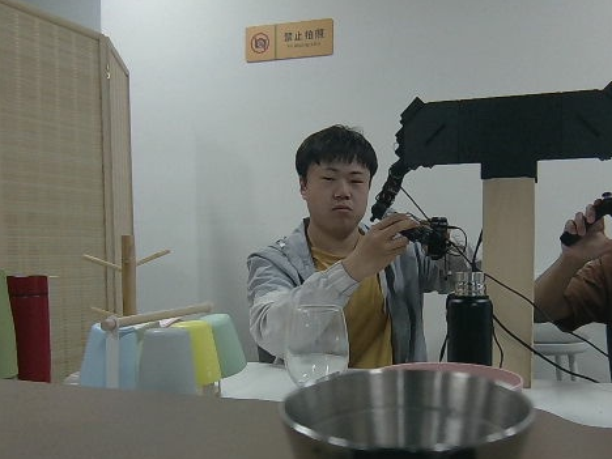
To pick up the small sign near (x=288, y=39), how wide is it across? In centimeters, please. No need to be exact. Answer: 15cm
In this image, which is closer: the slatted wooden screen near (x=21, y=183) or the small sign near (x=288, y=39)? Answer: The slatted wooden screen
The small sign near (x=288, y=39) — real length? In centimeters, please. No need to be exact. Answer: 40cm
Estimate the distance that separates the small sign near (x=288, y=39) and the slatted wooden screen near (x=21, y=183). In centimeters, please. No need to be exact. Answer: 137cm
